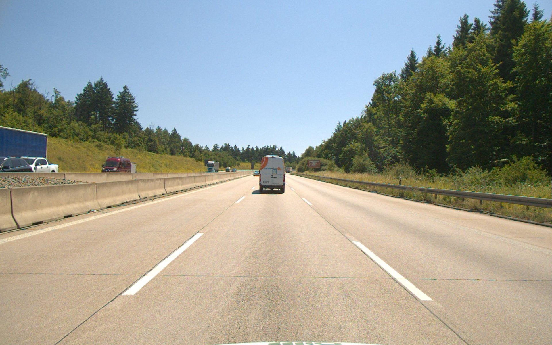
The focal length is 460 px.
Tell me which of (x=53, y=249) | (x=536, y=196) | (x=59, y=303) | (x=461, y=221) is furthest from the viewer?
(x=536, y=196)

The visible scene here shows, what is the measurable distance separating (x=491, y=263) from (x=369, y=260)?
2182 mm

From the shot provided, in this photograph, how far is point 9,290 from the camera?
584cm

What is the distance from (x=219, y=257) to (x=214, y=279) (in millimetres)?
1675

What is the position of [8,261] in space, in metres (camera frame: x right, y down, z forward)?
(-4.50, 1.45, 7.69)

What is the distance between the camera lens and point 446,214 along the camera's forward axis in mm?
18687

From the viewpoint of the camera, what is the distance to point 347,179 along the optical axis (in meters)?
58.2

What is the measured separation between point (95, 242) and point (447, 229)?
9424mm

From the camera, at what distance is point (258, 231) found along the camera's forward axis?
12.2 meters

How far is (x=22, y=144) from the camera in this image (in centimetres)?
3782

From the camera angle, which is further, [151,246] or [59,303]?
[151,246]

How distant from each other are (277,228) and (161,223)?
11.2 ft

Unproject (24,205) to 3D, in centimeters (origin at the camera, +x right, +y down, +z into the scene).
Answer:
(-693, 92, 1256)

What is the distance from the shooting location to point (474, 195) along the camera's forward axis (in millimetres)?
21749

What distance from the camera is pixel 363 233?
12.2m

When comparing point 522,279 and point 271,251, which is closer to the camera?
point 522,279

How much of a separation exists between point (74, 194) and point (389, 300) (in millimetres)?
13188

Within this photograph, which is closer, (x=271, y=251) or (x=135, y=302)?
(x=135, y=302)

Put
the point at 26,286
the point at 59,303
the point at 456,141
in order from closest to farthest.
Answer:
the point at 59,303 < the point at 26,286 < the point at 456,141

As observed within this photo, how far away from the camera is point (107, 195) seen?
19191 mm

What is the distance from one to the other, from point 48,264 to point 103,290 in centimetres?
222

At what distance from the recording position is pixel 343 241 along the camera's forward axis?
1070 cm

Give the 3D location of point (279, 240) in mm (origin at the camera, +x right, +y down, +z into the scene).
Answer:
(-15, 1542, 10678)
